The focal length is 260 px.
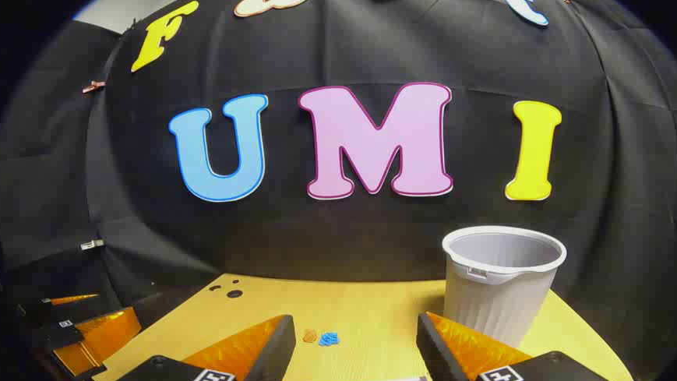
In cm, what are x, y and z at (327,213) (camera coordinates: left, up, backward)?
(2.9, -7.0, -66.0)

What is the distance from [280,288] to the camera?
68.9cm

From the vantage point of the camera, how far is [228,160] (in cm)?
64.4

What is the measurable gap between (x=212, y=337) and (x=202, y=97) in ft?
2.361

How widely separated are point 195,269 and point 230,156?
0.470 metres

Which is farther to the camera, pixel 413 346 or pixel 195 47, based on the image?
pixel 195 47

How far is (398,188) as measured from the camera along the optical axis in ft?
2.038

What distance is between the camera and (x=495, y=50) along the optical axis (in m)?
0.495

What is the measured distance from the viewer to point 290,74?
1.914 ft

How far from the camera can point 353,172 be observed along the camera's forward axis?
0.628 meters

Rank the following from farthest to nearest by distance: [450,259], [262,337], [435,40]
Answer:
[435,40], [450,259], [262,337]

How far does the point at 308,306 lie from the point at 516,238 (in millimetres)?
541

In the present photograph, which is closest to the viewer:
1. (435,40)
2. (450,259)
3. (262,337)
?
(262,337)

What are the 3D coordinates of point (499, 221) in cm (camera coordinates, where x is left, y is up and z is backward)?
(-45.9, -9.2, -60.0)

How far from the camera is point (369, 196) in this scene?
2.085 ft

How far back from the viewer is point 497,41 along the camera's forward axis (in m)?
0.485

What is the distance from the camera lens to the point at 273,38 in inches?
22.14

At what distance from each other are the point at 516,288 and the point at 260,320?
562 millimetres

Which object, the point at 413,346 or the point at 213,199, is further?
the point at 213,199

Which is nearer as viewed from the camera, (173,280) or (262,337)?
(262,337)

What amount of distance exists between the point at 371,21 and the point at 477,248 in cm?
69.5

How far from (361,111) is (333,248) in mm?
421

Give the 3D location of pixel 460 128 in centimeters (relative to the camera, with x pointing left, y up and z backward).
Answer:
(-30.6, 18.7, -56.8)
